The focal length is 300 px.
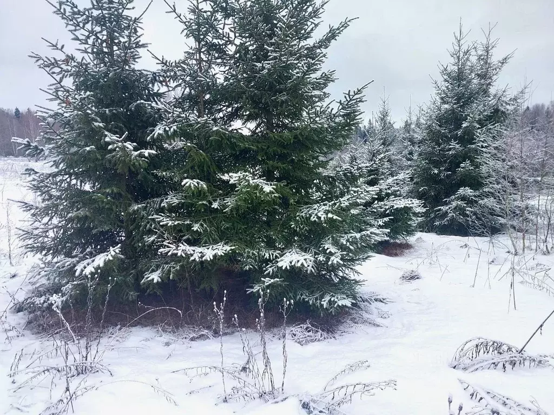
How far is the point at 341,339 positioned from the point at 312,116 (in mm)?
3466

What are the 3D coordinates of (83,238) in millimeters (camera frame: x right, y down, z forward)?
(-3238, 510, 5070)

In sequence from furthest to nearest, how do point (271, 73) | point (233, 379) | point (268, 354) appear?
1. point (271, 73)
2. point (268, 354)
3. point (233, 379)

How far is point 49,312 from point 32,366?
1.65 m

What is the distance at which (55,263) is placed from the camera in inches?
205

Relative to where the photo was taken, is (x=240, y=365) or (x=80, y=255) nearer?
(x=240, y=365)

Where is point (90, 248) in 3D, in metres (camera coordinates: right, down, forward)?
(-3.13, 0.68, 5.08)

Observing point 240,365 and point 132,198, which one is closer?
point 240,365

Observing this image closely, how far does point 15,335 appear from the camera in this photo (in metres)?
4.33

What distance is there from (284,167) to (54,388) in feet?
12.5

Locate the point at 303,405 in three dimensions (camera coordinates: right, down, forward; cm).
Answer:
(24, 176, 270)

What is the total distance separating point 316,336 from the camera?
4379mm

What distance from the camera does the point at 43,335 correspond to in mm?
4305

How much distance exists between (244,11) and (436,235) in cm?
1108

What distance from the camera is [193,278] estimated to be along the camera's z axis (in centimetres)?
490

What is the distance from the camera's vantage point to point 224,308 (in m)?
5.10

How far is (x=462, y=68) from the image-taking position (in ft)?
42.1

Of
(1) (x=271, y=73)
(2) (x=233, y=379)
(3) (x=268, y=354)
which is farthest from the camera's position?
(1) (x=271, y=73)

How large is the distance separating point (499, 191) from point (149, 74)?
39.6 ft

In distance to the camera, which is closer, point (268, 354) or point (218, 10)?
point (268, 354)

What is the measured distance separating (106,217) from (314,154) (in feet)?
11.2

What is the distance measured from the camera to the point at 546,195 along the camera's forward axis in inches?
414

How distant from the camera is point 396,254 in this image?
10.3 metres
